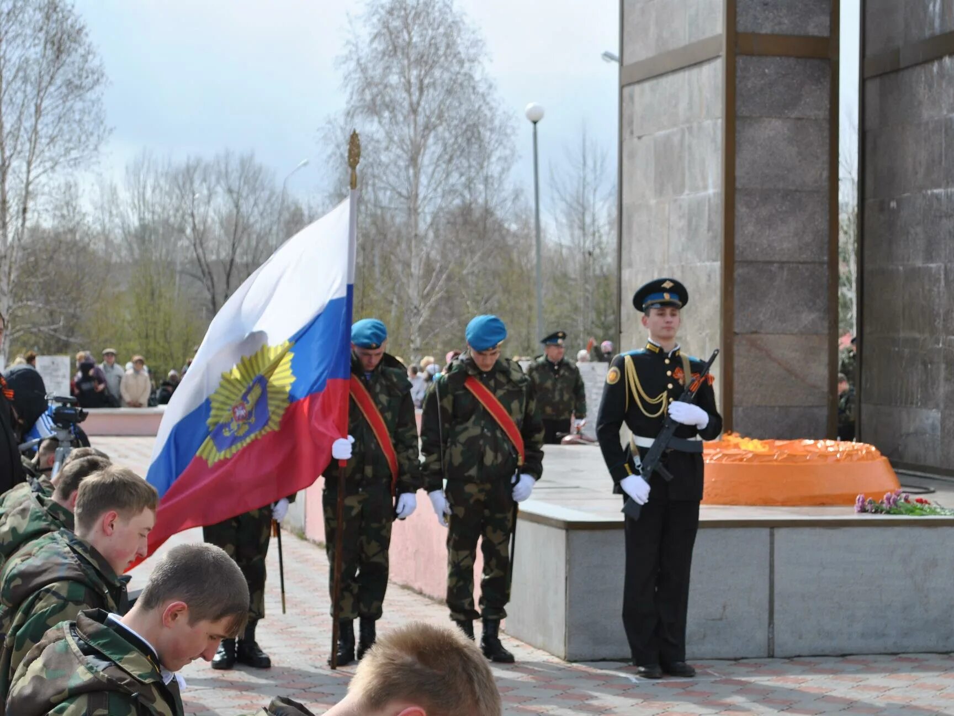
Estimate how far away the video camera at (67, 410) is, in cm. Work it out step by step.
Edge pixels: (52, 413), (87, 413)
Actual span ≈ 25.7 cm
Span in the image = 87 − 52 = 35 px
Focal length ≈ 1480 px
Distance from the camera = focal length × actual span ÷ span in the image = 1480 × 25.7 ÷ 35 = 1086.7 cm
